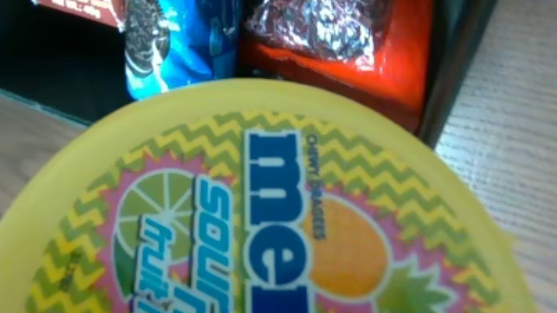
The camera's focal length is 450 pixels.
the surface at column 63, row 97 depth (from camera) (metres): 0.179
Euclidean the surface at column 63, row 97–the surface at column 535, row 284 (metres): 0.234
the surface at column 535, row 284 vs the surface at column 22, row 68 farther: surface at column 535, row 284
